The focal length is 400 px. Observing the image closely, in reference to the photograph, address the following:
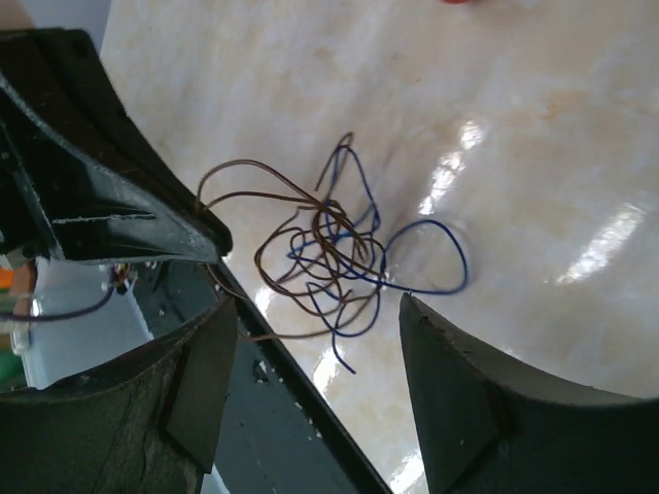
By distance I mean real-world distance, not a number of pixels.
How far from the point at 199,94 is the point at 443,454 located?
0.369m

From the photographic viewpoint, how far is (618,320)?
0.155 meters

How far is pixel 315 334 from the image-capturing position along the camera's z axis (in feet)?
0.872

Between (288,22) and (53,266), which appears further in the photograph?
(53,266)

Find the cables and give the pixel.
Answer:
(330, 247)

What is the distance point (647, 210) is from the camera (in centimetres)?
14.9

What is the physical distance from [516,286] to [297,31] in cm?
22.5

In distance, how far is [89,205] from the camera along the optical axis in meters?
0.191

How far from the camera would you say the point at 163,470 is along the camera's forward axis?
0.079 m

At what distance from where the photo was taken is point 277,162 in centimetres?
29.4

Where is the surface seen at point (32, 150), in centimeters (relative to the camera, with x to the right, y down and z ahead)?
(-12.8, -4.3, 17.2)

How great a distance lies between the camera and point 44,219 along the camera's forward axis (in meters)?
0.184

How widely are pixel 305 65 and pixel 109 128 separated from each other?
14.4 cm

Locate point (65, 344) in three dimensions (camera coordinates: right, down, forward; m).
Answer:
(-0.418, 0.149, 0.632)

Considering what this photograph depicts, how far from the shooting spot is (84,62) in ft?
0.598

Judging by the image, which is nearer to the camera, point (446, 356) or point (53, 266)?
point (446, 356)

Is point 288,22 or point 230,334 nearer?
point 230,334

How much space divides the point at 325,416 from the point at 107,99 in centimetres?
21.8
